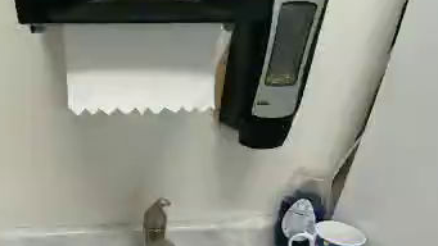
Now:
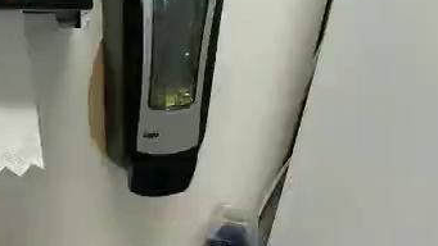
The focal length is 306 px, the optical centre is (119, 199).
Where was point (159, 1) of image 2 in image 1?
[283, 15]
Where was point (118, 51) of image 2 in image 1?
[247, 46]
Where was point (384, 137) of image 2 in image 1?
[435, 110]
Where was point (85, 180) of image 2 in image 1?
[201, 139]
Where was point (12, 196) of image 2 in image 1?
[150, 146]
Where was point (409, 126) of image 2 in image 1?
out of view
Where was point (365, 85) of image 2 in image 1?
[424, 74]
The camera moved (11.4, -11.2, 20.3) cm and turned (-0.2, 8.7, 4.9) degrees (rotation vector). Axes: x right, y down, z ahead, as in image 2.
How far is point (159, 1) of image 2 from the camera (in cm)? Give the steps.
Same point in image 1: (283, 15)
Lens distortion: small
With the camera's turn undone = (283, 15) rotated by (0.2, -8.7, -4.9) degrees = (213, 14)
Parallax in x = 213 - 159 = 54 px
Pixels from centre = 213 - 119 = 94 px
Depth = (focal length × move right - pixels from centre × move ahead) / parallax = (306 × 11.4 - 94 × 20.3) / 54 = (3488.4 - 1908.2) / 54 = 1580.2 / 54 = 29.3 cm
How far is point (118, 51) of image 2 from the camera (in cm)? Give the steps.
Same point in image 1: (247, 46)
Lens distortion: small
With the camera's turn undone = (247, 46) rotated by (0.2, -8.7, -4.9) degrees = (183, 44)
Parallax in x = 183 - 118 = 65 px
Pixels from centre = 183 - 119 = 64 px
Depth = (focal length × move right - pixels from centre × move ahead) / parallax = (306 × 11.4 - 64 × 20.3) / 65 = (3488.4 - 1299.2) / 65 = 2189.2 / 65 = 33.7 cm
